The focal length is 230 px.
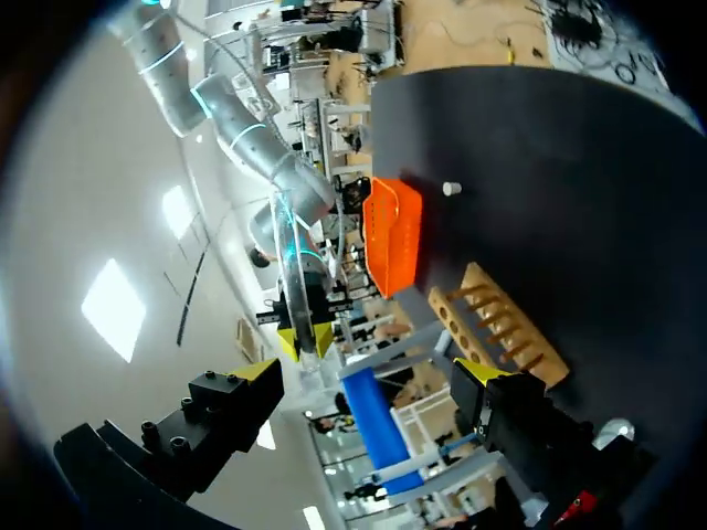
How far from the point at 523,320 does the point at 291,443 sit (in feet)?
18.075

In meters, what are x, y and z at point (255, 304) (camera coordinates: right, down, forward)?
(-2.566, 0.654, 5.080)

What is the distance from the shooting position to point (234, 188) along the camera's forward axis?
14.230 feet

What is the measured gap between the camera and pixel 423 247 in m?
0.533

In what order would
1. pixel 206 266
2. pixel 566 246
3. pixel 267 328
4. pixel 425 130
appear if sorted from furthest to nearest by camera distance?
pixel 267 328 → pixel 206 266 → pixel 425 130 → pixel 566 246

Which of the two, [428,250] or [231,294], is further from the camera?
[231,294]

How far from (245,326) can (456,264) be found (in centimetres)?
450.8

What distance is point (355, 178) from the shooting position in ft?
11.349

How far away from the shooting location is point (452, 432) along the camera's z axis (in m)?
2.384

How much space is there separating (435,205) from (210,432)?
0.473 meters

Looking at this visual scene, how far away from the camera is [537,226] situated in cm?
22.8

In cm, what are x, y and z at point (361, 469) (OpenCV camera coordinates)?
(-7.4, 457.8, 415.8)

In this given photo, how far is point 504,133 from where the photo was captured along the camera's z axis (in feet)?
0.734

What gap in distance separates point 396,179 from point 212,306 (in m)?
3.428

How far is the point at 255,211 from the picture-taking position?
486.9 cm

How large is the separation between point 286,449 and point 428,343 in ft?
15.561

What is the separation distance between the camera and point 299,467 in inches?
145.18

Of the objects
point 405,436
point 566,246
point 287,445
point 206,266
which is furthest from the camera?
point 287,445

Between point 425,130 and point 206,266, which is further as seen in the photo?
point 206,266

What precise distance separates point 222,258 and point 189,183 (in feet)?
4.818

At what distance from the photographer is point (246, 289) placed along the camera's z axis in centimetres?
467.0

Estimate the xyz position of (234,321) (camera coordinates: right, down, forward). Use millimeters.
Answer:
(-2321, 811, 3678)

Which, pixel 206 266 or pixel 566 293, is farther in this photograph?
pixel 206 266
